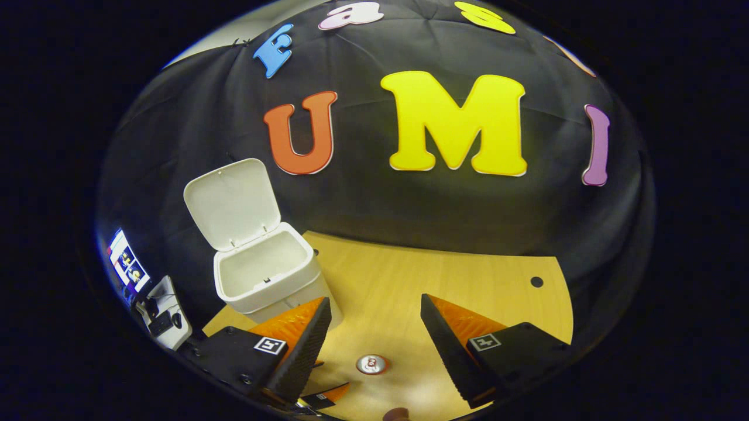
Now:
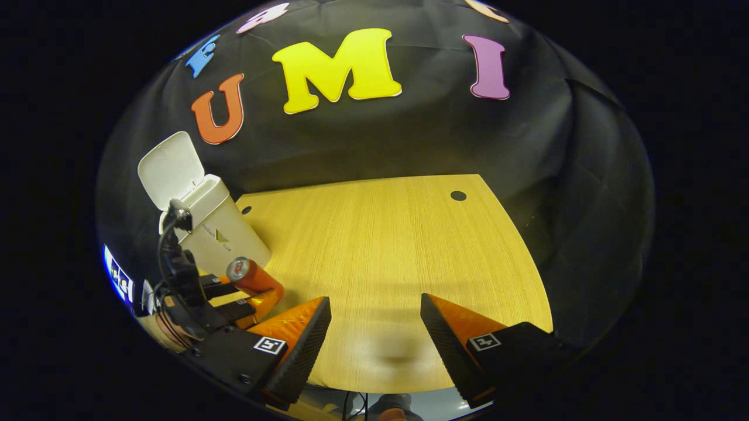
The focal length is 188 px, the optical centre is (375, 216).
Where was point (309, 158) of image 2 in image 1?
[403, 220]
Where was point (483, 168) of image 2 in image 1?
[559, 251]
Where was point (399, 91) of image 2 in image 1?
[523, 171]
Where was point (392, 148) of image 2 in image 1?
[493, 228]
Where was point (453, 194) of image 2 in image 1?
[532, 280]
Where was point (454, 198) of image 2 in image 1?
[533, 284]
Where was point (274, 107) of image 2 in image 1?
[373, 149]
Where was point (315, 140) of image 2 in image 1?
[416, 203]
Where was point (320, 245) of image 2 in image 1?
[402, 323]
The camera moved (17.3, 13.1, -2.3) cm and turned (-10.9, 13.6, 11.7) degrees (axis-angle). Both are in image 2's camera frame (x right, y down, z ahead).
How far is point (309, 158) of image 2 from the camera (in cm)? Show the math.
Same point in image 1: (403, 220)
Lens distortion: too large to triangulate
Depth ≈ 61.3 cm
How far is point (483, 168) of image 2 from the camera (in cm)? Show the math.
Same point in image 1: (559, 251)
Lens distortion: too large to triangulate
Depth ≈ 60.7 cm
